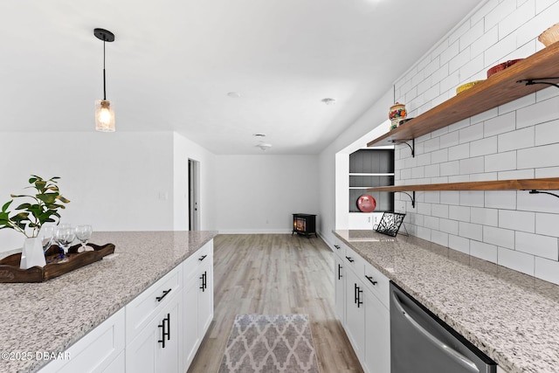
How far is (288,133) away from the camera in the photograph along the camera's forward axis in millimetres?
5195

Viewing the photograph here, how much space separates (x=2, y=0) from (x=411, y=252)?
285 cm

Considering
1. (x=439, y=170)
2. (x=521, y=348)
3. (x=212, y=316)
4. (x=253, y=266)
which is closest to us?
(x=521, y=348)

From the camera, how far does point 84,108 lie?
12.0 ft

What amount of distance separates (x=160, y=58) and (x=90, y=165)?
3.77m

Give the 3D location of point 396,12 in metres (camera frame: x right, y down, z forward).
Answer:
(0.70, -1.04, 1.67)

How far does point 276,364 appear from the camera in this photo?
2129 millimetres

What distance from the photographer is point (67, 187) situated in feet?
16.5

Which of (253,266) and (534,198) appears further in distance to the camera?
(253,266)

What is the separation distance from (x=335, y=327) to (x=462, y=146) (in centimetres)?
195

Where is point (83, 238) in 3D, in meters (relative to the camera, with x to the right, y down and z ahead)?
(-1.13, 0.30, 1.60)

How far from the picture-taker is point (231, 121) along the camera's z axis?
14.3ft

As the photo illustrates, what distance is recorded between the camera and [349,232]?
2740 mm

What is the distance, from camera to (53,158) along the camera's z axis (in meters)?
5.05

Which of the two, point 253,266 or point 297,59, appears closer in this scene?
point 297,59

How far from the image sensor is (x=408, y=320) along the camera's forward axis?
121cm

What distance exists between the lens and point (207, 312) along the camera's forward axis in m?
2.54

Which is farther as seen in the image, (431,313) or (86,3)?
(86,3)

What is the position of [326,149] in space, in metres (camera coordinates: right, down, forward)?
(1.19, -0.93, 7.09)

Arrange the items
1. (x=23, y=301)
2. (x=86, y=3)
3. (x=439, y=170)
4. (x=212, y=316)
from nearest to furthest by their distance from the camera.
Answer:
(x=23, y=301), (x=86, y=3), (x=439, y=170), (x=212, y=316)

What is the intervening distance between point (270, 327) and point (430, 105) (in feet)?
7.85

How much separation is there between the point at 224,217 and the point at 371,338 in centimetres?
705

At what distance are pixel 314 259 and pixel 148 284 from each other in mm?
4357
